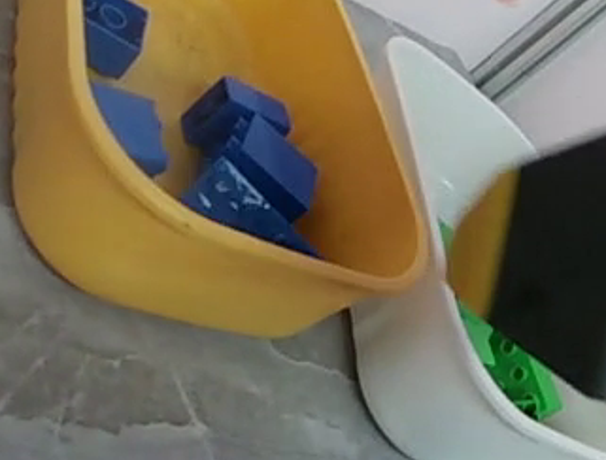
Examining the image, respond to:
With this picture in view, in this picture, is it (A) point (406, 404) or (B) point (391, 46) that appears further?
(B) point (391, 46)

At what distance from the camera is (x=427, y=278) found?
0.315m

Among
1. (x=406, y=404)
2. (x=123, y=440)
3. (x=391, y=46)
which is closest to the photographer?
(x=123, y=440)

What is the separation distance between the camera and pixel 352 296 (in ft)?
0.931

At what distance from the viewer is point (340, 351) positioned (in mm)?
350

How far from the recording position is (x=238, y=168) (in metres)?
0.319

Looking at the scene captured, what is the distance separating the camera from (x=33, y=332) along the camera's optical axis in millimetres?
241

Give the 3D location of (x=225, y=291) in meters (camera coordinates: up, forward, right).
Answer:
(-0.020, 0.261, -0.025)

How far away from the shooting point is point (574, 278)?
160 millimetres

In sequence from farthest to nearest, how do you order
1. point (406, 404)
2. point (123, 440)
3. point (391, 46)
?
point (391, 46) > point (406, 404) > point (123, 440)

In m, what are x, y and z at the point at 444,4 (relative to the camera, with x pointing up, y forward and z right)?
(0.191, 0.655, 0.122)

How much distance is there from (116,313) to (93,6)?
0.437ft

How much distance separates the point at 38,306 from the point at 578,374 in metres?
0.171

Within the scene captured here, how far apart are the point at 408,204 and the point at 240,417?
11.0 cm

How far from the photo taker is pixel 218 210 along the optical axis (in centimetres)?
32.0

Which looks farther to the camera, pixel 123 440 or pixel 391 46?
pixel 391 46

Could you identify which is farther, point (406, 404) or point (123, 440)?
point (406, 404)

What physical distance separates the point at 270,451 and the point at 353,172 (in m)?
0.129

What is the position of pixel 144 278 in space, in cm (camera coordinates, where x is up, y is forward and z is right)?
(-1.5, 25.1, -5.0)

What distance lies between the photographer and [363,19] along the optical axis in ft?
1.977

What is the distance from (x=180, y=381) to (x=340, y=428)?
81 mm

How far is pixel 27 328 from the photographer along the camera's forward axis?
0.240 metres

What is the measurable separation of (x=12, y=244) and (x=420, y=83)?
0.283 metres
